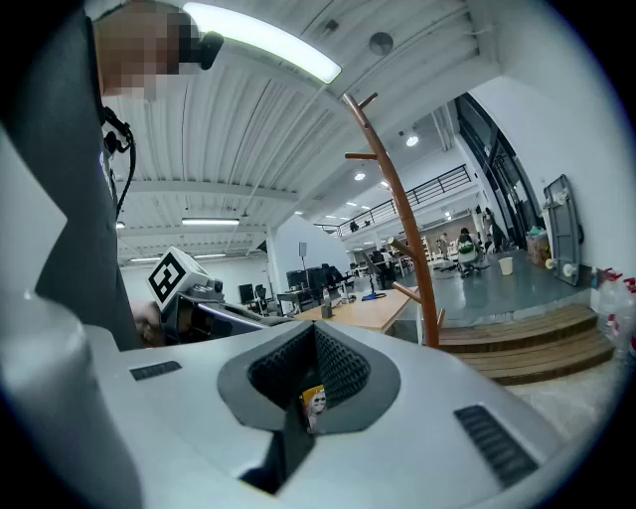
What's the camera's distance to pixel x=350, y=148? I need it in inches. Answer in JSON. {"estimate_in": 76.6}
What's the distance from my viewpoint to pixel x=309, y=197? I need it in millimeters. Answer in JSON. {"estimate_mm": 2966}
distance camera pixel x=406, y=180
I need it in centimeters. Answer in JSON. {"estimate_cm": 587.7}
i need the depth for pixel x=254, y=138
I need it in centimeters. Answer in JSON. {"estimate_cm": 155.7}
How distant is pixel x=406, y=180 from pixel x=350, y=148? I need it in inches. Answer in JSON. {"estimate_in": 220.3}
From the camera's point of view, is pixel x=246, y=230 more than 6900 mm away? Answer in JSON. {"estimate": false}
